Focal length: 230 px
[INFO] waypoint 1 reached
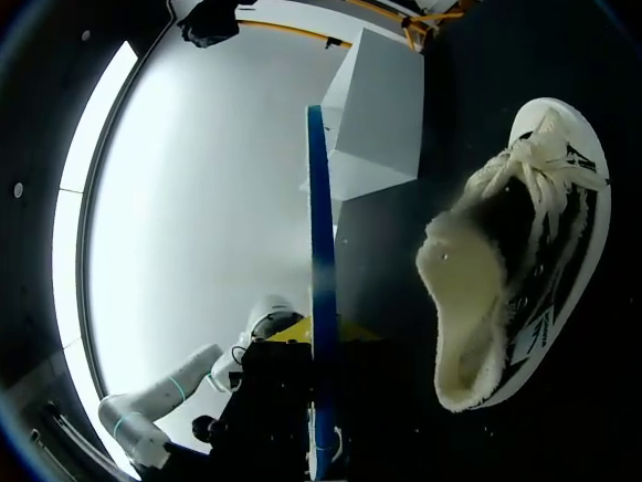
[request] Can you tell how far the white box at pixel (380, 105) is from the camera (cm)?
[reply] The white box at pixel (380, 105) lies at roughly 31.6 cm from the camera.
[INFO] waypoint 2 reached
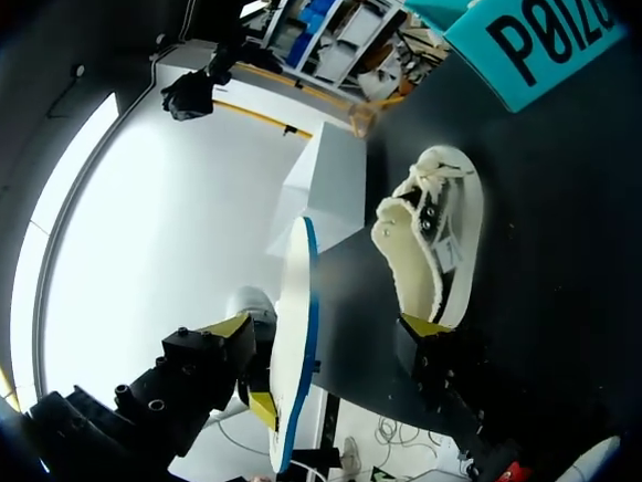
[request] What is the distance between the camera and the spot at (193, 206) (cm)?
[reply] The scene depth at the spot at (193, 206) is 153.4 cm.
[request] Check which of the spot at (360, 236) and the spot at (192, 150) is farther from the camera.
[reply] Given the spot at (360, 236) and the spot at (192, 150), the farther one from the lens is the spot at (192, 150).
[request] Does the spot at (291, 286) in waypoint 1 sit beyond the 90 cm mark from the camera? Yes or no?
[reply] Yes.
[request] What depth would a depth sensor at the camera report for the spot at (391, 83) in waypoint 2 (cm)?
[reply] The distance from the camera to the spot at (391, 83) in waypoint 2 comes out to 187.8 cm.
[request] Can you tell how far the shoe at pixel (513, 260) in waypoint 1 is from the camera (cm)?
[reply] The shoe at pixel (513, 260) in waypoint 1 lies at roughly 8.0 cm from the camera.
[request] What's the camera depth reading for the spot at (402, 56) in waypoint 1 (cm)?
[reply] The spot at (402, 56) in waypoint 1 has a depth from the camera of 32.1 cm.
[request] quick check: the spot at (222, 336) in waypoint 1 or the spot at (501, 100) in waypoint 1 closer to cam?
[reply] Comparing the spot at (222, 336) in waypoint 1 with the spot at (501, 100) in waypoint 1, the nearer to the camera is the spot at (501, 100) in waypoint 1.
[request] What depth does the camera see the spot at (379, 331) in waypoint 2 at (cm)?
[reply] The distance from the camera to the spot at (379, 331) in waypoint 2 is 37.0 cm.
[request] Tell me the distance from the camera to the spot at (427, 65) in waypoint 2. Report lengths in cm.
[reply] The distance between the lens and the spot at (427, 65) in waypoint 2 is 119.3 cm.
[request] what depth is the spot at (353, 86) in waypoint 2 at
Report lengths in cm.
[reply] The camera is separated from the spot at (353, 86) in waypoint 2 by 219.6 cm.
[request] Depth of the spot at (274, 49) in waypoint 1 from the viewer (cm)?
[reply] The camera sees the spot at (274, 49) in waypoint 1 at a depth of 140.6 cm.
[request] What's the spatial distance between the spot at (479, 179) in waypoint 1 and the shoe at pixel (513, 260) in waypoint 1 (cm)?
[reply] The segment joining the spot at (479, 179) in waypoint 1 and the shoe at pixel (513, 260) in waypoint 1 has a length of 6.2 cm.
